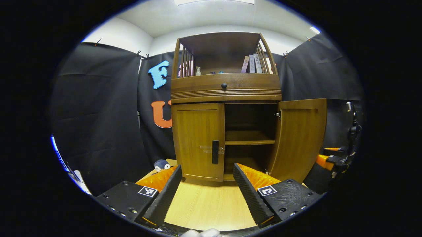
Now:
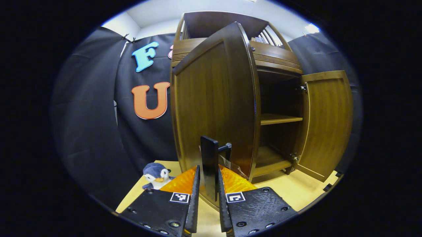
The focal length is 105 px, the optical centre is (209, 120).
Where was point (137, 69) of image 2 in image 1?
[154, 87]
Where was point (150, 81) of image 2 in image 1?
[165, 98]
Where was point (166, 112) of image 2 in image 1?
hidden
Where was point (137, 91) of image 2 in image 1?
[155, 105]
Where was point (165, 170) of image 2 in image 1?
[168, 164]
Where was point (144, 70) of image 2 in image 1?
[160, 88]
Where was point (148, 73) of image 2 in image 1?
[163, 90]
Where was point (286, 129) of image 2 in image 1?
[267, 147]
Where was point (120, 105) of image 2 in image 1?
[142, 115]
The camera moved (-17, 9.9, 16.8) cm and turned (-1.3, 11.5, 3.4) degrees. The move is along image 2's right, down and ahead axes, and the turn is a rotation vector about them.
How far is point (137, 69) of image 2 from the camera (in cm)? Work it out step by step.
Match in image 1: (154, 87)
Lens distortion: too large to triangulate
Depth ≈ 60.2 cm
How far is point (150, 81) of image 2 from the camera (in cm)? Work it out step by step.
Match in image 1: (165, 98)
Lens distortion: too large to triangulate
Depth ≈ 64.5 cm
